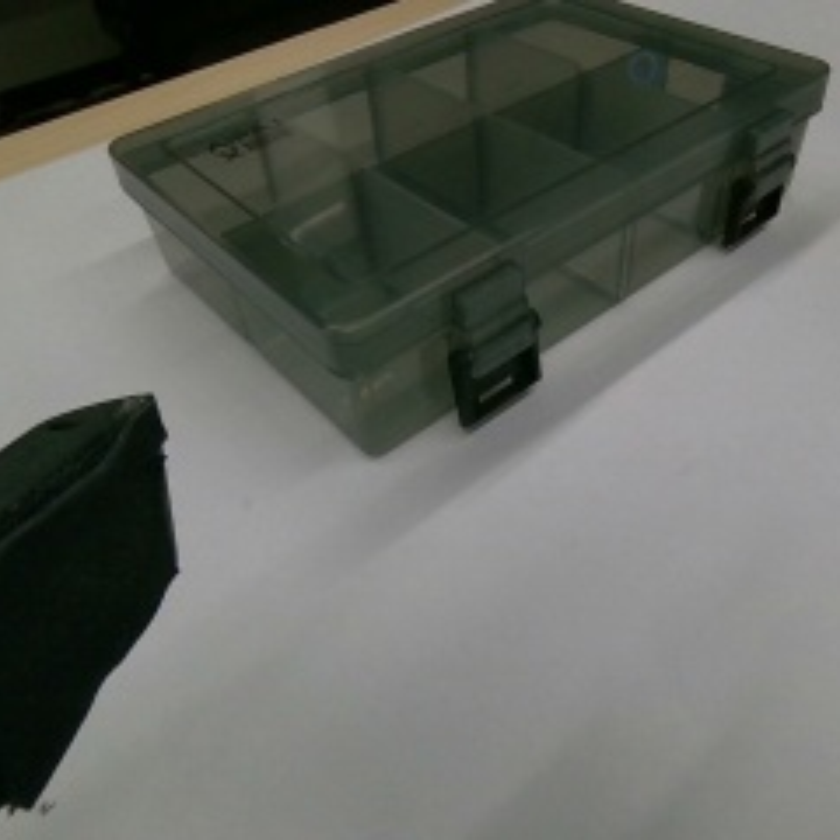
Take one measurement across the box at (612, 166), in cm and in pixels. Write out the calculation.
True size ~ 20.6 cm
Opposite edges: (220, 309), (825, 89)
Apparent size = sqrt((825 - 220)**2 + (309 - 89)**2) = 644 px
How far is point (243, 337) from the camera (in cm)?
23.7
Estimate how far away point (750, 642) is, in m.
0.16
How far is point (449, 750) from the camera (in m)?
0.15
